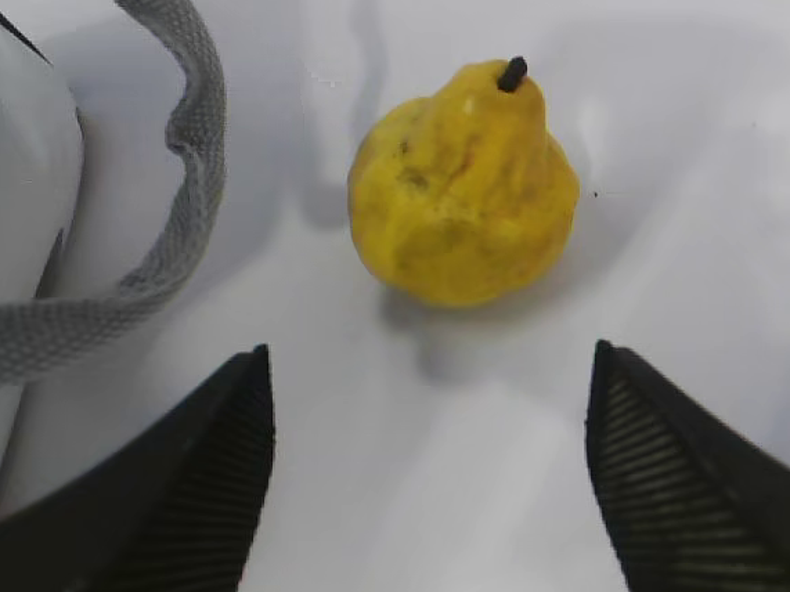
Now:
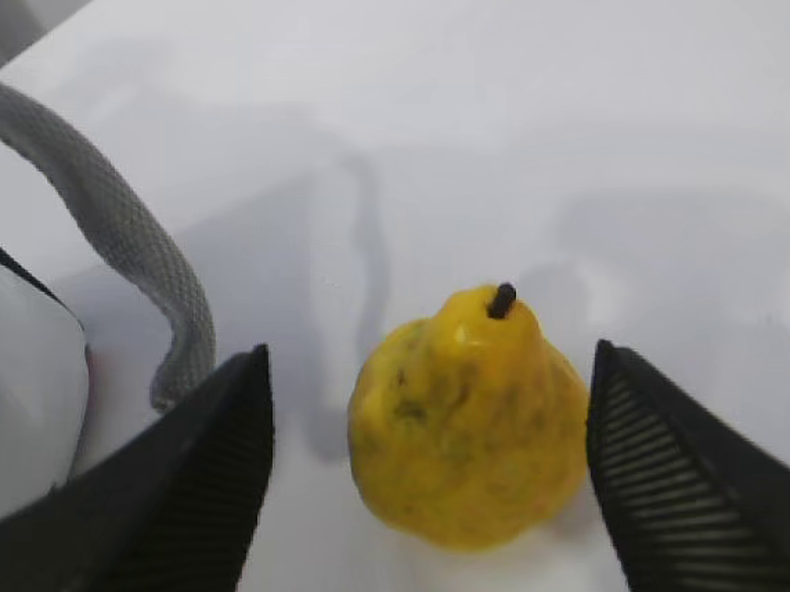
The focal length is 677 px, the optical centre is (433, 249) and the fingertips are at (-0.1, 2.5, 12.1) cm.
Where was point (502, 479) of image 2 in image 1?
[492, 244]
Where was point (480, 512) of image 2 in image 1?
[469, 272]
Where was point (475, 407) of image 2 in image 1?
[475, 176]
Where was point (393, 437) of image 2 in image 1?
[394, 202]
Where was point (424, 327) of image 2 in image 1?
[427, 102]
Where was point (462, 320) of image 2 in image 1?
[471, 91]
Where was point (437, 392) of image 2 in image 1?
[441, 160]
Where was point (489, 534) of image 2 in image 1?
[474, 292]
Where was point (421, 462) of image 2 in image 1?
[418, 224]
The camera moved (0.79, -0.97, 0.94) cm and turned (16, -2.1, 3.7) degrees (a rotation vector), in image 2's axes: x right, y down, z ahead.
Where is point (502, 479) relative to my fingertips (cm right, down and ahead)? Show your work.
Match in image 1: (492, 244)
Lens distortion: small
With the camera's turn undone = (492, 244) rotated by (-16, 2.1, -3.7) degrees = (526, 433)
Disparity in y = 433 − 479 = -46 px
Pixels from centre = 433 − 249 = 184 px
Depth = (focal length × move down − pixels from centre × move ahead) / disparity = (677 × (-0.97) − 184 × 0.94) / (-46) = (-656.69 − 172.96) / (-46) = -829.65 / (-46) = 18.0 cm
Right of the camera = (x − centre x) × depth / focal length = (502 − 433) × 18.0 / 677 = 1.8 cm
Down from the camera = (y − centre y) × depth / focal length = (479 − 249) × 18.0 / 677 = 6.1 cm
From the fingertips = (right, down, depth) − fingertips = (1.8, 6.1, 18.0) − (-0.1, 2.5, 12.1) = (1.9, 3.6, 5.9) cm
Between the fingers? no
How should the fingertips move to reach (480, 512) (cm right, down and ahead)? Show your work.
Match in image 1: (469, 272)
Lens distortion: small
With the camera's turn undone = (469, 272) rotated by (-16, 2.1, -3.7) degrees = (504, 465)
Disparity in y = 465 − 512 = -47 px
Pixels from centre = 465 − 249 = 216 px
Depth = (focal length × move down − pixels from centre × move ahead) / disparity = (677 × (-0.97) − 216 × 0.94) / (-47) = (-656.69 − 203.04) / (-47) = -859.73 / (-47) = 18.3 cm
Right of the camera = (x − centre x) × depth / focal length = (480 − 433) × 18.3 / 677 = 1.3 cm
Down from the camera = (y − centre y) × depth / focal length = (512 − 249) × 18.3 / 677 = 7.1 cm
From the fingertips = (right, down, depth) − fingertips = (1.3, 7.1, 18.3) − (-0.1, 2.5, 12.1) = (1.4, 4.6, 6.2) cm
Between the fingers? no
